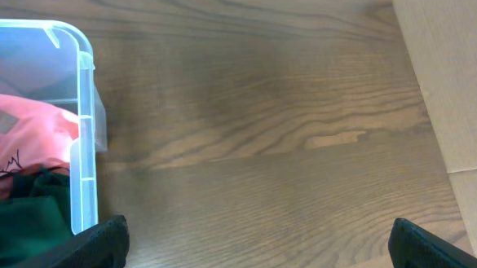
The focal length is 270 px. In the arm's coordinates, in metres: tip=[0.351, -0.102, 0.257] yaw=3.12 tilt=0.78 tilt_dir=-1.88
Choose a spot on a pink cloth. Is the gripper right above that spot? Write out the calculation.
Pink cloth: pixel (37, 125)
Where the gripper would land: (202, 229)
Offset right in the picture ~ -0.191 m
Offset up in the picture ~ 0.108 m
Picture right, in the arm's axes = (cos(yaw), sin(yaw)) = (cos(3.12), sin(3.12)) = (-1.000, 0.022)
Picture up, in the arm's axes = (-sin(yaw), cos(yaw)) = (-0.022, -1.000)
Move = offset right * picture right + offset up * picture up = -0.191 * (-1.000, 0.022) + 0.108 * (-0.022, -1.000) = (0.189, -0.112) m
Goal = tip + move = (0.351, -0.102) + (0.189, -0.112) = (0.540, -0.214) m
Length of the move = sqrt(0.189**2 + (-0.112)**2) = 0.220 m
Lined up (within 0.02 m)? 0.220 >= 0.02, so no
